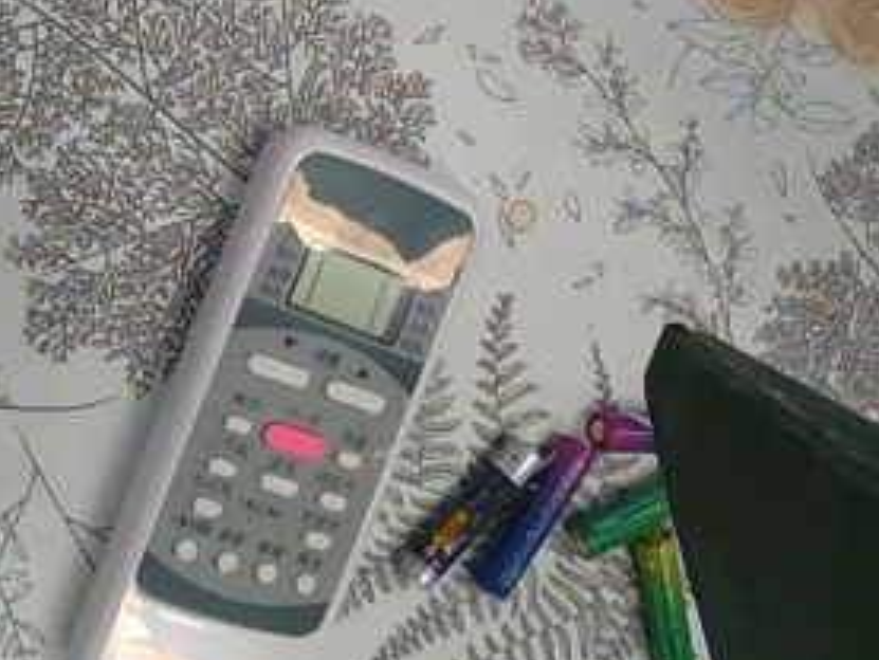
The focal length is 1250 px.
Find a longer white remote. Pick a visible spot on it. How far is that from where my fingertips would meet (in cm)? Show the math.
Where the fingertips would meet: at (287, 359), depth ≈ 14.9 cm
Longer white remote: at (284, 410), depth ≈ 26.9 cm
Forward = object depth - fingertip depth = 26.9 - 14.9 = 12.0 cm
Right of the fingertips ≈ -0.2 cm
Down from the fingertips ≈ 2.6 cm
Total distance = sqrt(forward^2 + right^2 + down^2) = sqrt(12.0^2 + (-0.2)^2 + 2.6^2) = 12.3 cm
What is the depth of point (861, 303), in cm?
33.8
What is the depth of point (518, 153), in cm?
29.9
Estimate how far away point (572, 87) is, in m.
0.302
